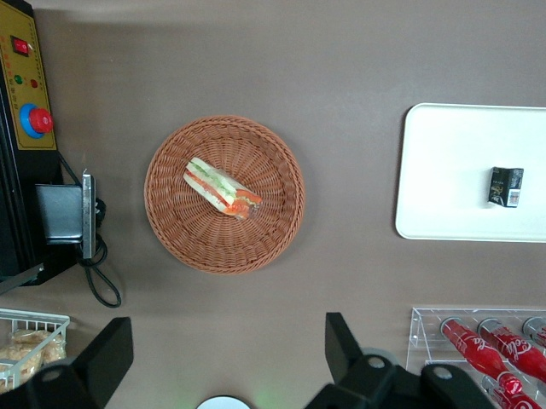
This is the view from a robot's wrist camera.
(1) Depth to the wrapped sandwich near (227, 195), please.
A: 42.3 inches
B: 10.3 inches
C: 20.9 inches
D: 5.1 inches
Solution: C
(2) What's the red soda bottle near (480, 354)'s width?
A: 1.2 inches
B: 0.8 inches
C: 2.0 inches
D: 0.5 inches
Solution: C
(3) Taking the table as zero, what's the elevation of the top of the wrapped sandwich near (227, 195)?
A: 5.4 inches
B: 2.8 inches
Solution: A
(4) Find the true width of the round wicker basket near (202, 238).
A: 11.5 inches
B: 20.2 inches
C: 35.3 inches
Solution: A
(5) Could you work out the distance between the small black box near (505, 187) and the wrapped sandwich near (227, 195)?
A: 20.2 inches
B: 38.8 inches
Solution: A
